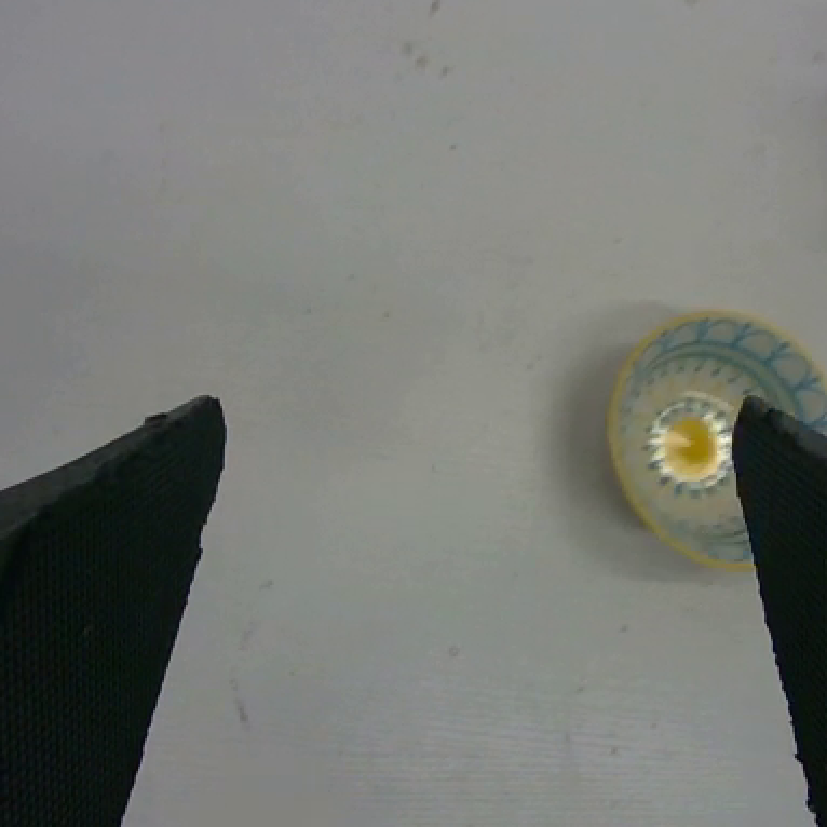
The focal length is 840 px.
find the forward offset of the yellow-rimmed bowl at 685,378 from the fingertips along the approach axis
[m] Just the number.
0.190

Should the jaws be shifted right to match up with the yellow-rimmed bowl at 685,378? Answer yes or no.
yes

